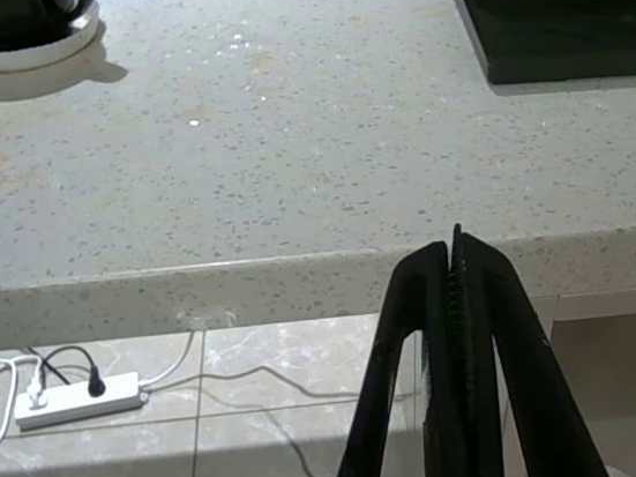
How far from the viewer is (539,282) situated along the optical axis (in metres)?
0.33

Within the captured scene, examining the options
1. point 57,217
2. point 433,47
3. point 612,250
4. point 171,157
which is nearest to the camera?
point 612,250

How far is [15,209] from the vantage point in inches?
14.91

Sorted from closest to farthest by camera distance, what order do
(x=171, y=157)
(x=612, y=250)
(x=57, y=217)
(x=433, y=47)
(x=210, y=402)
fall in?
(x=612, y=250)
(x=57, y=217)
(x=171, y=157)
(x=433, y=47)
(x=210, y=402)

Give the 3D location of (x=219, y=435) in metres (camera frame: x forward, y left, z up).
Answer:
(1.306, 0.170, -0.349)

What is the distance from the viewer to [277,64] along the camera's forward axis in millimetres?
478

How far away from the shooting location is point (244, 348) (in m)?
1.45

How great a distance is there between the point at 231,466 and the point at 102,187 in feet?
3.17

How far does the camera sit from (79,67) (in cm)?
49.7

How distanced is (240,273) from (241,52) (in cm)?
21.2

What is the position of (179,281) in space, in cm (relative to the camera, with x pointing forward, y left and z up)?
(33.0, 5.9, -1.9)

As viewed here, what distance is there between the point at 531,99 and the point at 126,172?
8.84 inches

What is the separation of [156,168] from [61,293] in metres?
0.10

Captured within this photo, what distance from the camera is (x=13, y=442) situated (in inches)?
53.01

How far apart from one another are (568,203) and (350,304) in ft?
0.37

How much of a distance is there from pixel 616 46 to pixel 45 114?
0.34 m

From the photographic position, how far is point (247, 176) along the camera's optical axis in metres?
0.38

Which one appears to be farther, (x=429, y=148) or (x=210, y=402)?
(x=210, y=402)

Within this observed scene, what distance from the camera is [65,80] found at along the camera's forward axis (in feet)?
1.59

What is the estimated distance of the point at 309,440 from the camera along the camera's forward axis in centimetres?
128.3

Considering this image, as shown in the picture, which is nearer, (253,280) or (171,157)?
(253,280)

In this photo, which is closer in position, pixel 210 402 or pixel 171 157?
pixel 171 157

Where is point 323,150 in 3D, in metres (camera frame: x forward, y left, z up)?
(0.395, -0.004, 0.045)
